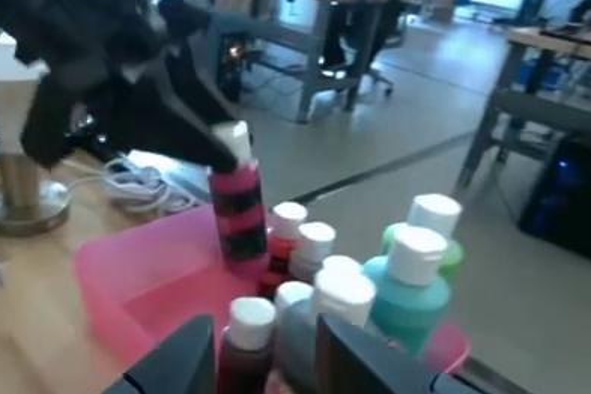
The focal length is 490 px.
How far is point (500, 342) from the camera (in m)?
1.748
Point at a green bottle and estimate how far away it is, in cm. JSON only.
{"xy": [436, 211], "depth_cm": 28.9}
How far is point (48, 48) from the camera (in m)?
0.275
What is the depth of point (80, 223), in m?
0.536
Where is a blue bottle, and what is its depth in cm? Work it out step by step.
Location: (414, 297)
Opposite edges: (369, 262), (446, 306)
Span in pixels = sqrt((446 - 369)^2 + (306 - 262)^2) = 89 px
Real span ≈ 4.7 cm
Distance from the camera = focal length * real span / span in pixels = 490 * 4.7 / 89 = 25.9 cm
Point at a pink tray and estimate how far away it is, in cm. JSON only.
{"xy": [157, 281], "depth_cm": 45.0}
